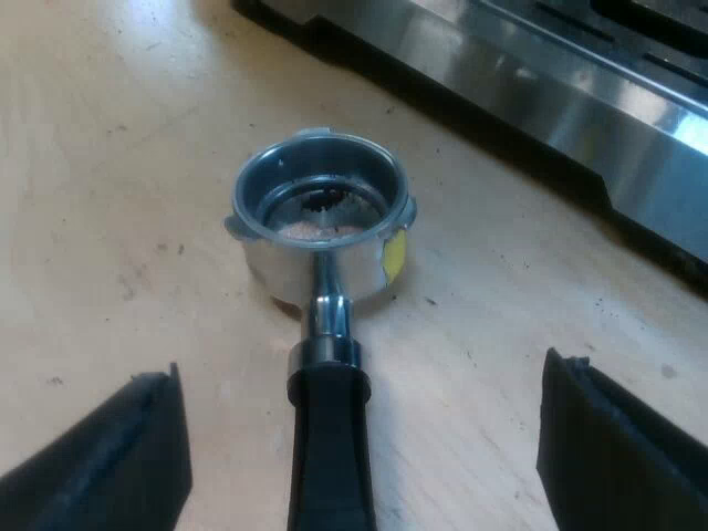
<question>I want to know how far the metal holder @ [321, 216] is from the camera.
1) 4.2 in
2) 2.7 in
3) 6.4 in
4) 9.9 in</question>
<answer>4)</answer>
<question>Which one is less deep in the scene, the spot at [539, 277] or the handle @ [330, 443]?
1) the handle @ [330, 443]
2) the spot at [539, 277]</question>
<answer>1)</answer>
<question>what depth is the spot at [339, 127] at
1) 30.1 in
2) 12.1 in
3) 47.4 in
4) 19.1 in</question>
<answer>2)</answer>
<question>Compare the depth of the spot at [137, 306] and the spot at [428, 503]. Which is farther?
1) the spot at [428, 503]
2) the spot at [137, 306]</question>
<answer>2)</answer>
<question>Next: depth of the spot at [320, 64] minus depth of the spot at [534, 199].
1) 4.0 in
2) 7.4 in
3) 2.1 in</question>
<answer>3)</answer>
<question>What distance separates the handle @ [330, 443] from the metal holder @ [321, 216]?
1) 3.7 in
2) 2.1 in</question>
<answer>1)</answer>
